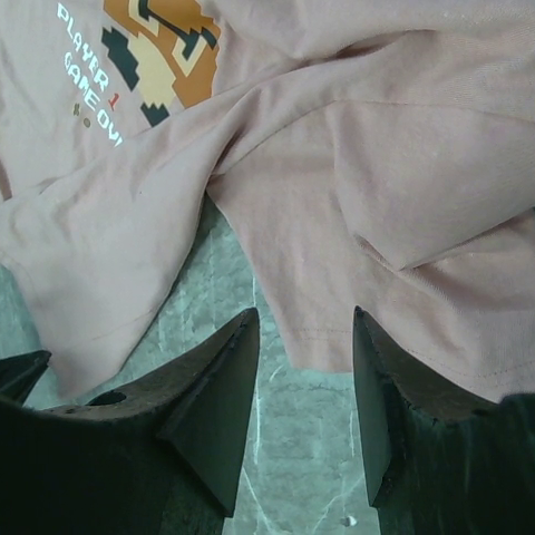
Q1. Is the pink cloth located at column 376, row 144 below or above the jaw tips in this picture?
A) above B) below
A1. A

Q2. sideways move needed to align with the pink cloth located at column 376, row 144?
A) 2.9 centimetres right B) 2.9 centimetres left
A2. A

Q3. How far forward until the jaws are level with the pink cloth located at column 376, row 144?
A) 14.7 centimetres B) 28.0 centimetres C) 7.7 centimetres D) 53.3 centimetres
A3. C

